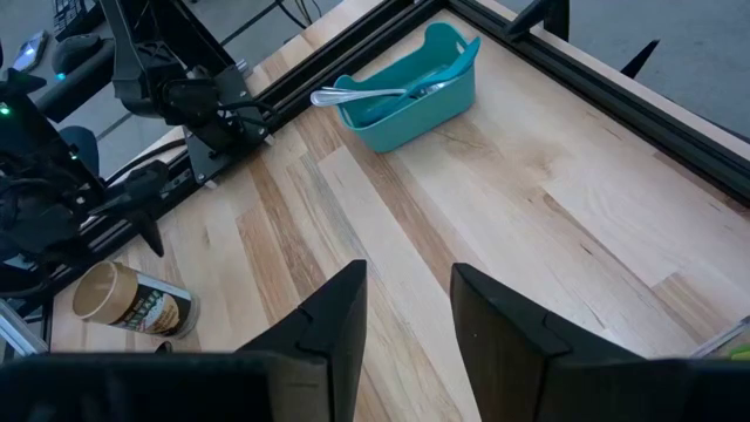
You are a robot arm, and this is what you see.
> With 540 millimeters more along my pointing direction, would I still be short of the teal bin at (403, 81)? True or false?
false
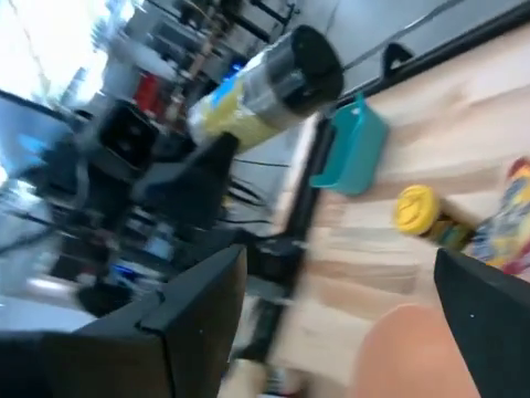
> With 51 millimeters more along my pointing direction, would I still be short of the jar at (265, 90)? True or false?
true
